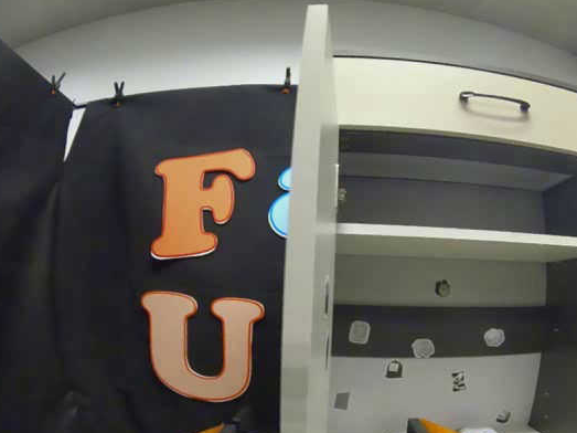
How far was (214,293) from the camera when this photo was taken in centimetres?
77.1

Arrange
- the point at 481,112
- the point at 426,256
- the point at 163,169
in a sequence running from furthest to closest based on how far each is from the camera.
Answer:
1. the point at 163,169
2. the point at 426,256
3. the point at 481,112

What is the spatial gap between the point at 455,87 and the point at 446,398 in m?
0.631

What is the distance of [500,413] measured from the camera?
0.534m

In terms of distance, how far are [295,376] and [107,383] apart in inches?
33.76

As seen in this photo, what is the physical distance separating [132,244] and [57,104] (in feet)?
1.849

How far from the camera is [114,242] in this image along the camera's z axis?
32.13 inches

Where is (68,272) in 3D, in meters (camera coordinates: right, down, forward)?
(-0.572, 0.138, 0.777)

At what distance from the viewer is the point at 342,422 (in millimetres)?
548

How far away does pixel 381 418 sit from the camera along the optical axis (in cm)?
54.5

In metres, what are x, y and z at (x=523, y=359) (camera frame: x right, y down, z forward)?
(0.492, 0.325, 0.560)

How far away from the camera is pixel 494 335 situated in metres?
0.575

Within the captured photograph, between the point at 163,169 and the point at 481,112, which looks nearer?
the point at 481,112

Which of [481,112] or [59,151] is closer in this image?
[481,112]

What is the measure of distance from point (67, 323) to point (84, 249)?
0.719ft

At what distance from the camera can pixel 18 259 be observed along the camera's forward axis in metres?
0.663

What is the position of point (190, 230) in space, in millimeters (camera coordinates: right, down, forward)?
(-233, 32, 812)

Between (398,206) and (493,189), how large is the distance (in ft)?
0.773

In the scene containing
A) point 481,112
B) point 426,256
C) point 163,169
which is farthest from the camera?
point 163,169

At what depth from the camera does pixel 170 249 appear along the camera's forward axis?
803mm

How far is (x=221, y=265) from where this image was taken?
78.7 centimetres

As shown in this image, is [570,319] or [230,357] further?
[230,357]

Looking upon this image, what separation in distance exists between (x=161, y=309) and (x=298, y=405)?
725 mm
